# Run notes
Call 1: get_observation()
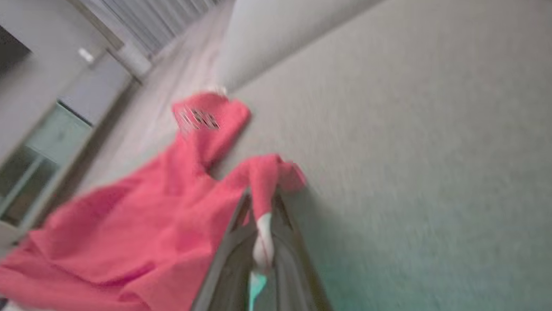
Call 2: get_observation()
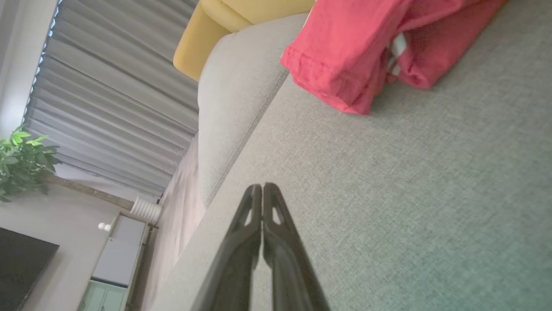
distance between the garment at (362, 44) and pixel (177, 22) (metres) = 3.67
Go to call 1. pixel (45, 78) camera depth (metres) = 2.16
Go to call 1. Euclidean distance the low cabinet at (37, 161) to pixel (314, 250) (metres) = 2.36
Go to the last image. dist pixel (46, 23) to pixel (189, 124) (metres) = 1.92
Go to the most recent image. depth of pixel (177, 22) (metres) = 3.22
